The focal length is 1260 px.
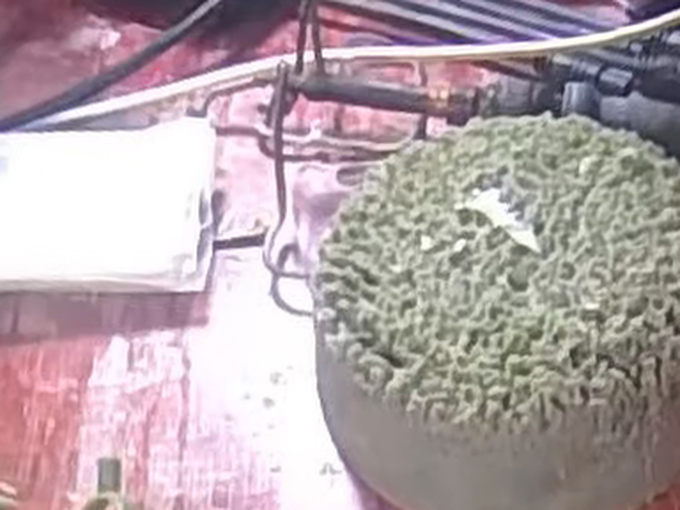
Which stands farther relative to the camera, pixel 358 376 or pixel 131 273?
pixel 131 273

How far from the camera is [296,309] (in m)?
0.369

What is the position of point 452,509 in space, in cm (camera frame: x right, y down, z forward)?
(2.7, 6.1, 29.9)

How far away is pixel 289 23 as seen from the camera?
45.5 cm

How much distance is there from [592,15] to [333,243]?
16.8 centimetres

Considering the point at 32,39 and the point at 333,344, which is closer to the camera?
the point at 333,344

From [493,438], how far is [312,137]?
158 millimetres

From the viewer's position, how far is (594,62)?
40.0 cm

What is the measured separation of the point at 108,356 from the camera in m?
0.363

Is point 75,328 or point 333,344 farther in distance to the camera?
point 75,328

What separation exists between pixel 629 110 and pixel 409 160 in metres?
0.073

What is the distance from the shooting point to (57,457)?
34.3cm

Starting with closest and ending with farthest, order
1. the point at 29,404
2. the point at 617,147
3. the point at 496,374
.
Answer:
the point at 496,374 < the point at 617,147 < the point at 29,404

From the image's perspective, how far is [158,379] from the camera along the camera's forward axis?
35.7 cm

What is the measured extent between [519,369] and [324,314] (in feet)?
0.176

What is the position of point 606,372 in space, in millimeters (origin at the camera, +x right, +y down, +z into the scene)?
(60, 26, 278)

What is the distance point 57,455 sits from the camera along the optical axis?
34.4 centimetres

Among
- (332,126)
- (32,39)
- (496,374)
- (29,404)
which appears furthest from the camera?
(32,39)

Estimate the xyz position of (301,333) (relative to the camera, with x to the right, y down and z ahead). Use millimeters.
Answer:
(-11, 23, 371)

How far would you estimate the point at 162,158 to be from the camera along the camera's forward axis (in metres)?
0.395

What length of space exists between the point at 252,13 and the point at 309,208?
10.4 cm

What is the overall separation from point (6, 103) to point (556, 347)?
24.6cm

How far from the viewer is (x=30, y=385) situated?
1.189 ft
